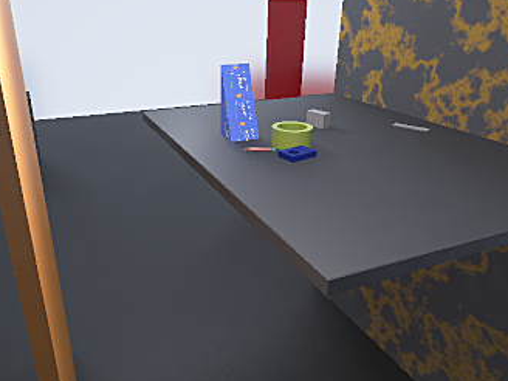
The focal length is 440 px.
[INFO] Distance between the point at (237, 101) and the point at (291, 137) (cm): 19.0
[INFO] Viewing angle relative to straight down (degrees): 67
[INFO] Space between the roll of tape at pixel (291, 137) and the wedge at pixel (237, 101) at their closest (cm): 4.5
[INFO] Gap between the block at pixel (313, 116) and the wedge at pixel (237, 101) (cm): 19.4
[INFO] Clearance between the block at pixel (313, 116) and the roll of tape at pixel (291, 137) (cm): 13.8
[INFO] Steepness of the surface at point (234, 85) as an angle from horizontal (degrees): 68
